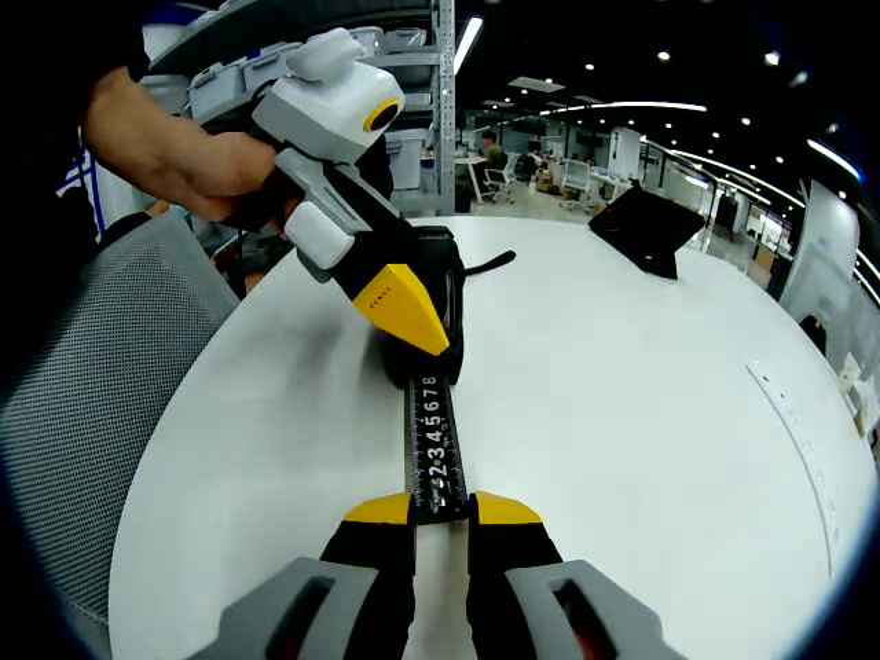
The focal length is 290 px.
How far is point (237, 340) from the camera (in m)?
0.232
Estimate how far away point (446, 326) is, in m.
0.167
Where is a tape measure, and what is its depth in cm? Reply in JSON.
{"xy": [437, 487], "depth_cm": 11.1}
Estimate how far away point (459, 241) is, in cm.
41.0
